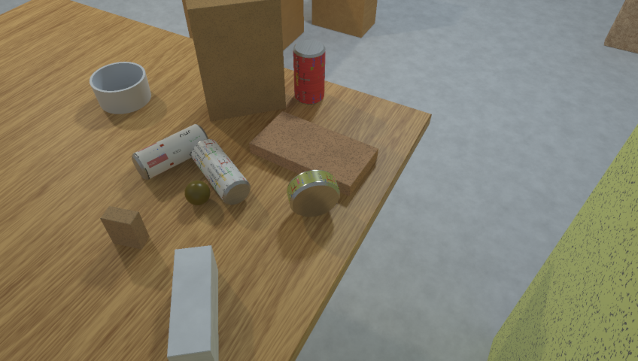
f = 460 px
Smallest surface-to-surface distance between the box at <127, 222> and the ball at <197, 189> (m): 0.082
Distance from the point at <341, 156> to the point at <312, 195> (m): 0.141
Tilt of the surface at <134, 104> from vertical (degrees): 2
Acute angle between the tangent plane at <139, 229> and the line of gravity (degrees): 0
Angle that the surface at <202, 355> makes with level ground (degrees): 88
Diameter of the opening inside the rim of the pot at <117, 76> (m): 0.102
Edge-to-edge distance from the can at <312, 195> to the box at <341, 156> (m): 0.022
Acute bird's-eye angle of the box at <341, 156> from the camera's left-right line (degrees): 31
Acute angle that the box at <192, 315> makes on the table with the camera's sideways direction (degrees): 81
